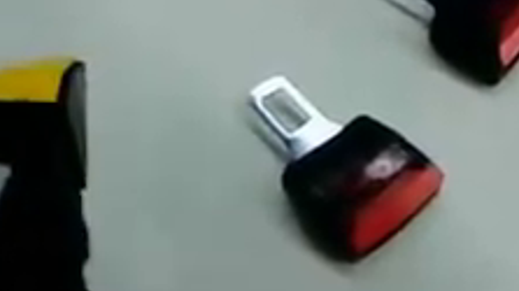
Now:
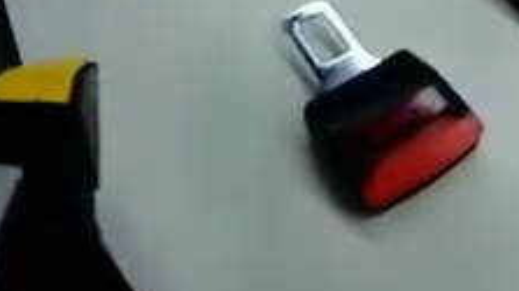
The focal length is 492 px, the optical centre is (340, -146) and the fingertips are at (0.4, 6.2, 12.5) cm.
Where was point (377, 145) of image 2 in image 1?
[354, 197]
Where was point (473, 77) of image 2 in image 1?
[425, 134]
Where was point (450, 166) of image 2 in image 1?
[418, 211]
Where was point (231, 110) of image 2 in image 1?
[208, 180]
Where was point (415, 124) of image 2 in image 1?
[385, 177]
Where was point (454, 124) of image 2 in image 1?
[419, 175]
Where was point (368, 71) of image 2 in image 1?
[333, 136]
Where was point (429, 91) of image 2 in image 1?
[393, 148]
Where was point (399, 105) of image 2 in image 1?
[367, 162]
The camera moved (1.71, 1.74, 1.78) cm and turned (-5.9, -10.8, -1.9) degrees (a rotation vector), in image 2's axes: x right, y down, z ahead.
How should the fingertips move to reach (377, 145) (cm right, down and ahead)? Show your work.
Match in image 1: (354, 197)
Lens distortion: too large to triangulate
Depth by eye: about 13.1 cm
Right of the camera: about 1.1 cm
Down from the camera: about 8.9 cm
Offset = (right, down, depth) - fingertips = (1.1, 8.9, 13.1) - (0.4, 6.2, 12.5) = (0.7, 2.7, 0.6) cm
Between the fingers? no
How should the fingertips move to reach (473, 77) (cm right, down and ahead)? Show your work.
Match in image 1: (425, 134)
Lens distortion: too large to triangulate
Depth by eye: about 17.9 cm
Right of the camera: about 5.4 cm
Down from the camera: about 9.0 cm
Offset = (right, down, depth) - fingertips = (5.4, 9.0, 17.9) - (0.4, 6.2, 12.5) = (5.0, 2.8, 5.4) cm
Between the fingers? no
